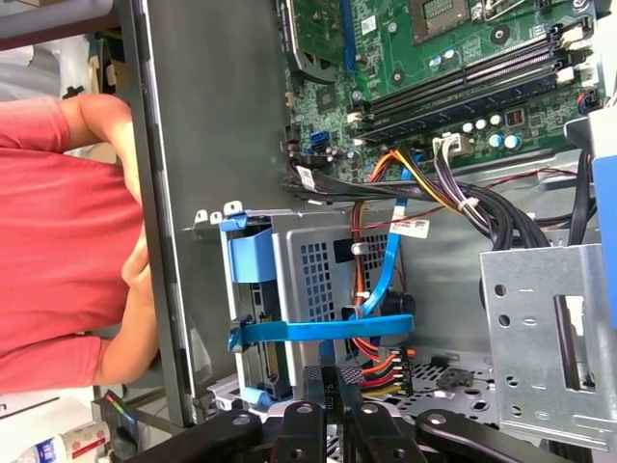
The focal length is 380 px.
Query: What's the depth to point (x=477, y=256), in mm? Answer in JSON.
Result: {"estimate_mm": 288}
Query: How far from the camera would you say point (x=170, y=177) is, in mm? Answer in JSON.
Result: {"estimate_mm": 258}
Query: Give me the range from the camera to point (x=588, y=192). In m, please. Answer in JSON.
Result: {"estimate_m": 0.172}
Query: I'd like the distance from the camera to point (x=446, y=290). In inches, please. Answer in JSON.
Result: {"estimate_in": 12.0}
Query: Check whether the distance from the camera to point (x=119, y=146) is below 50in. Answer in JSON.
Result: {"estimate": true}
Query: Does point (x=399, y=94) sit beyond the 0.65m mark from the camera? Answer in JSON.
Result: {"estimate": false}
